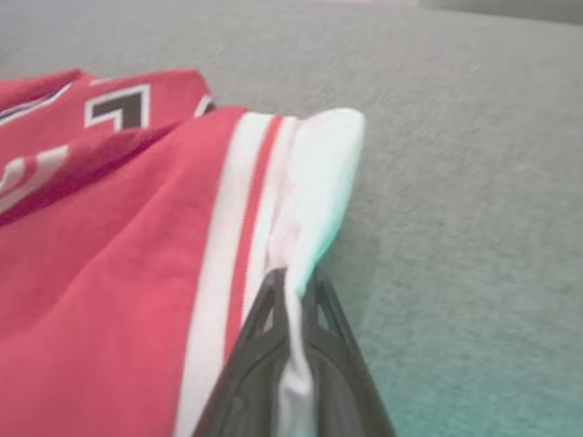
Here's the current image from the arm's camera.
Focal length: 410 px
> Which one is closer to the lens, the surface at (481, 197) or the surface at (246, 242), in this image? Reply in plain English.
I'd say the surface at (246, 242).
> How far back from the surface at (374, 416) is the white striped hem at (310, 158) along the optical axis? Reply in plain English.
About 0.052 m further away.
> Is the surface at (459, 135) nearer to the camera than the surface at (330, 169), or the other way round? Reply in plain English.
The closer one is the surface at (330, 169).
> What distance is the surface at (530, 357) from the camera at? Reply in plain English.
It's about 0.100 m away.
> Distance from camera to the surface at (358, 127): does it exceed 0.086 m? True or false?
True
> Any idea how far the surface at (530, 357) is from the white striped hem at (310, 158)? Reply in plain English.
About 0.077 m.
